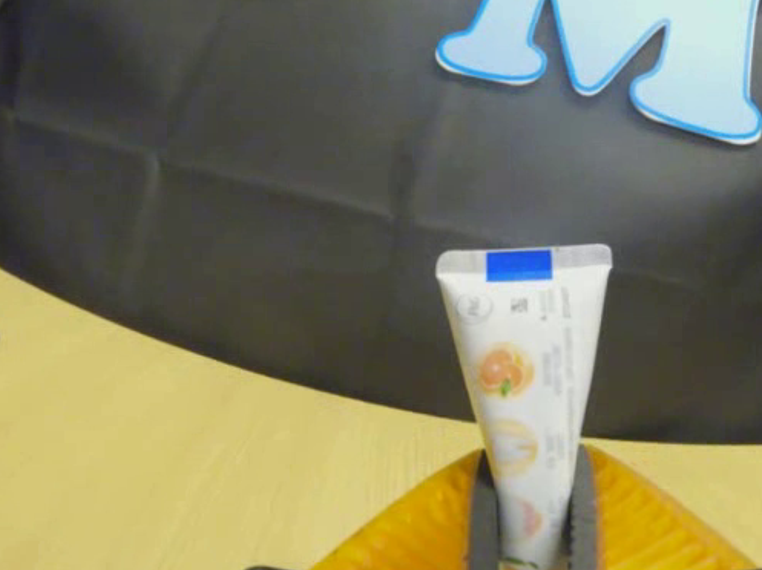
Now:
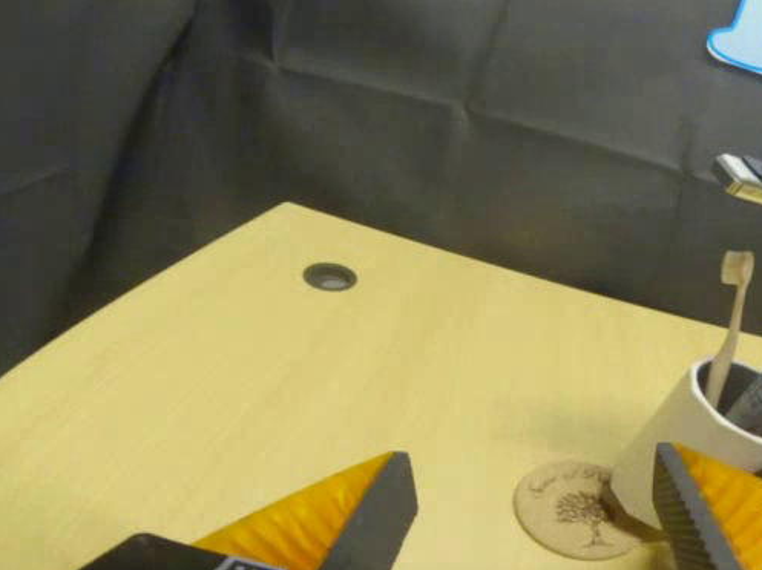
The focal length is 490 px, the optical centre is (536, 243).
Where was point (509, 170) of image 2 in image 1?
[198, 228]
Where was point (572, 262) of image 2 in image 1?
[279, 346]
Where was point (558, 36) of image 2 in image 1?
[257, 59]
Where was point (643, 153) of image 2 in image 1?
[349, 197]
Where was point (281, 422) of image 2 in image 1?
out of view
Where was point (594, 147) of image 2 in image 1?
[289, 193]
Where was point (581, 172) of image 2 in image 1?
[276, 226]
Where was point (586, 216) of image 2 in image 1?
[286, 284]
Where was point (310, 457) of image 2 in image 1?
out of view
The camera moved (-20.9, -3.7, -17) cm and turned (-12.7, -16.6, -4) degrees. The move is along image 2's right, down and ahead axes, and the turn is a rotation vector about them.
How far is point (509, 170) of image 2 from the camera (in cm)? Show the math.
In image 1: (198, 228)
Lens distortion: too large to triangulate
Depth ≈ 74.4 cm
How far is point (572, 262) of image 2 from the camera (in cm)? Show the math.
In image 1: (279, 346)
Lens distortion: too large to triangulate
Depth ≈ 78.0 cm
